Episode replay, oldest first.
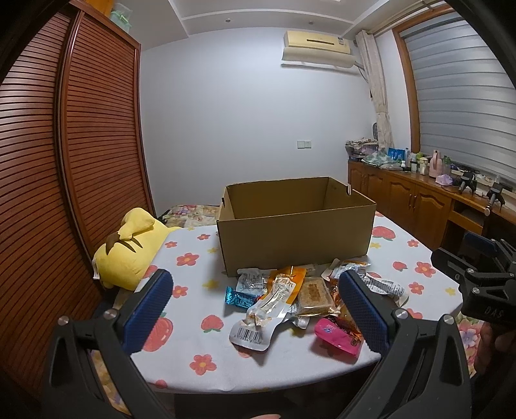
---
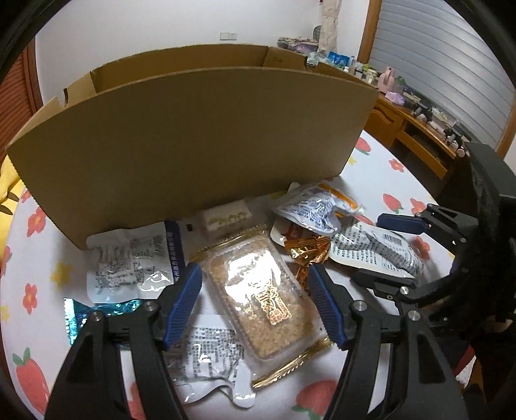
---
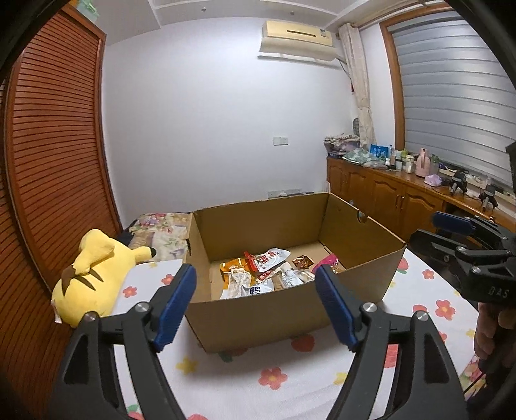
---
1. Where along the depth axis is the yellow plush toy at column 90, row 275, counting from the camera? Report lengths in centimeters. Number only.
42.0
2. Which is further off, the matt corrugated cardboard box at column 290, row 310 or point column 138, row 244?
point column 138, row 244
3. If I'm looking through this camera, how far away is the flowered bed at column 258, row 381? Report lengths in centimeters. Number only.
18.2
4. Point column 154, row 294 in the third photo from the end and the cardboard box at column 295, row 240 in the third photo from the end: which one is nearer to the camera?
point column 154, row 294 in the third photo from the end
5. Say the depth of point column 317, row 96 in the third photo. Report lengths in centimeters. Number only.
189.4
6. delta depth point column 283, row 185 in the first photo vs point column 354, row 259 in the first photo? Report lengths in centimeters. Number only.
16.4
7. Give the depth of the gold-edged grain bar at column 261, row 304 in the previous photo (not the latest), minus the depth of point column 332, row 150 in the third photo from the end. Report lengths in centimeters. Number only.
-207.4
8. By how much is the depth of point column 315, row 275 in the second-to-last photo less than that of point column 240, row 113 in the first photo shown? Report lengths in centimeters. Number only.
186.7
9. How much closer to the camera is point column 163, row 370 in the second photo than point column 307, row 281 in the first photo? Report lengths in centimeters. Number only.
26.5
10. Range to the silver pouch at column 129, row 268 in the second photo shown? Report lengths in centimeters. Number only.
11.6
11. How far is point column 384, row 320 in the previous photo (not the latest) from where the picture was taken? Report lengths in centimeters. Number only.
6.5
